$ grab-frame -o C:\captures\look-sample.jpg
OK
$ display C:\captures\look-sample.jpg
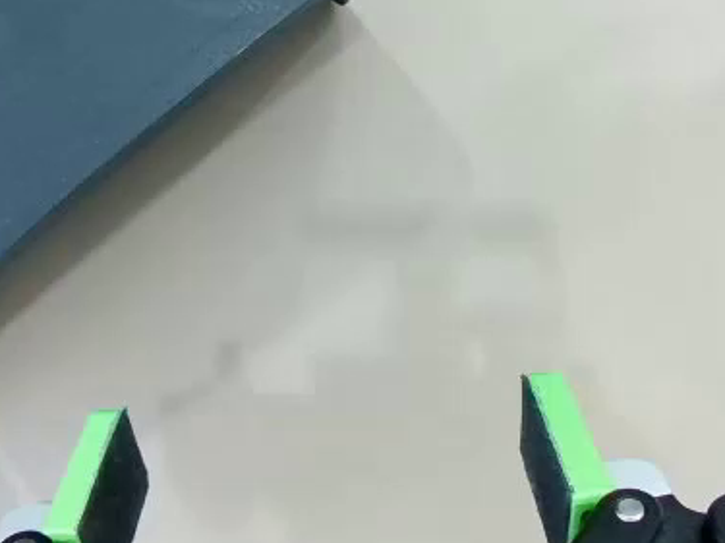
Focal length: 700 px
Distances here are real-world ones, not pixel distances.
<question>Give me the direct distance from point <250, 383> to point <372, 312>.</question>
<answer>52 mm</answer>
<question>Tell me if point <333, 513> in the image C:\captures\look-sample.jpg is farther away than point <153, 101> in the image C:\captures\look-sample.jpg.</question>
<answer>Yep</answer>
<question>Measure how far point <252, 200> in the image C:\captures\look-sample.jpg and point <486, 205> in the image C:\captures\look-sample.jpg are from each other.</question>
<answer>85 mm</answer>
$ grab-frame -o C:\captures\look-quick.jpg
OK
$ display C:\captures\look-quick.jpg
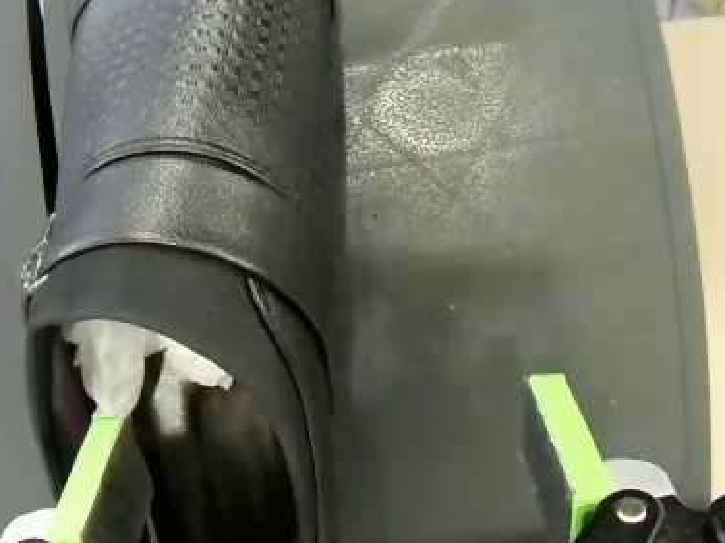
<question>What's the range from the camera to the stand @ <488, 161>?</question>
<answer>224 mm</answer>
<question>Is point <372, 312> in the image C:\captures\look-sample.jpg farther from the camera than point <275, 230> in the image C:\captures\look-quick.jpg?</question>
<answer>Yep</answer>
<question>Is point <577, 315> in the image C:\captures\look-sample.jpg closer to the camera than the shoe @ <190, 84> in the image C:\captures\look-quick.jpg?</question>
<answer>Nope</answer>
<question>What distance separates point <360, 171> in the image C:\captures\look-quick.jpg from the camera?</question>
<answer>227 mm</answer>
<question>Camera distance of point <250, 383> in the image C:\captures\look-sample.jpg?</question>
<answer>253 mm</answer>
